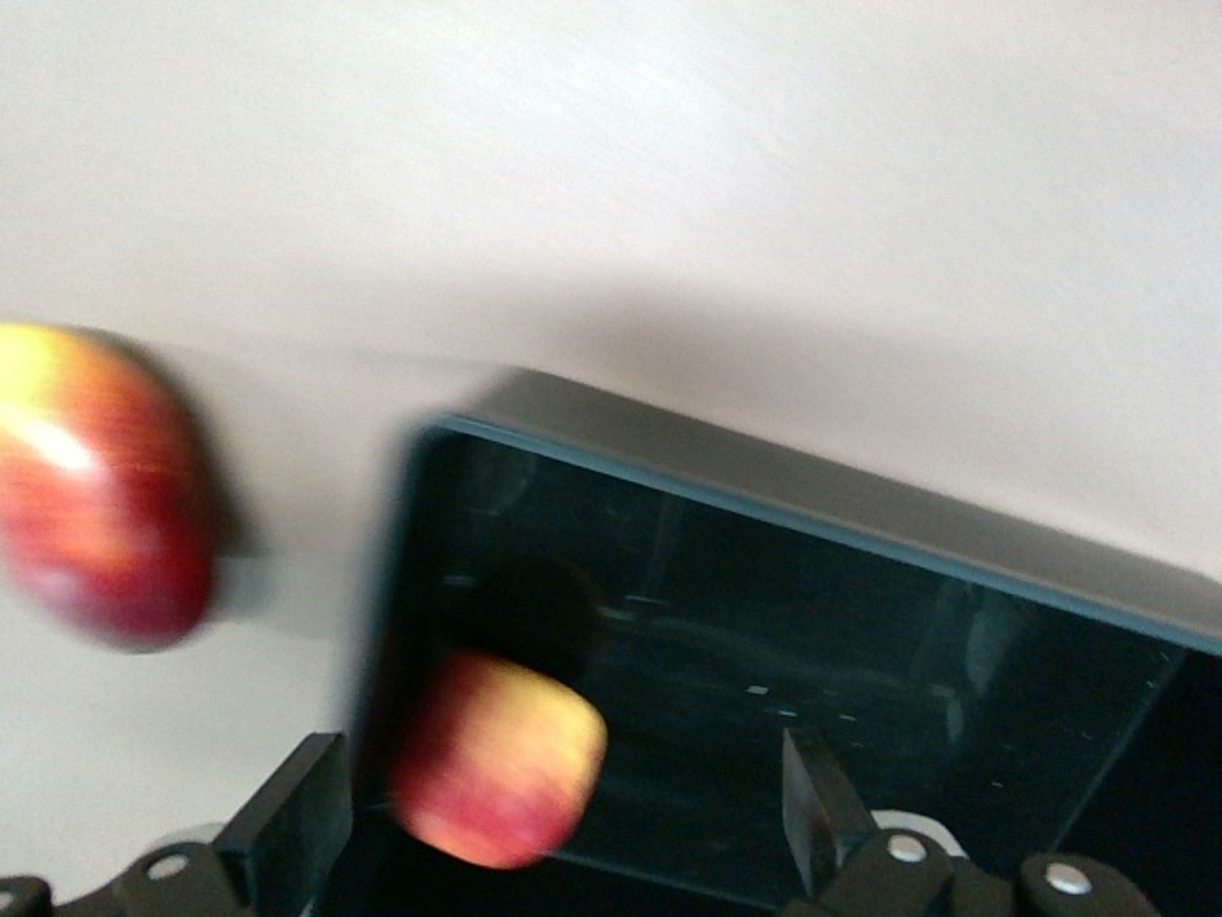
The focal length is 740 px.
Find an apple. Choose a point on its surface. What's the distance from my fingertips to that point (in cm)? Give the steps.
Where the fingertips would meet: pixel (570, 746), depth ≈ 16.4 cm
Apple: pixel (493, 772), depth ≈ 26.4 cm
Ahead = object depth - fingertip depth = 26.4 - 16.4 = 10.0 cm
Right of the fingertips ≈ -3.4 cm
Down from the fingertips ≈ 4.7 cm
Straight-line distance = sqrt(ahead^2 + right^2 + down^2) = sqrt(10.0^2 + (-3.4)^2 + 4.7^2) = 11.6 cm
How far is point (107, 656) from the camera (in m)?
0.323
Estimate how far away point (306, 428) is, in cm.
28.2
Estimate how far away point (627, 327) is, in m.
0.266
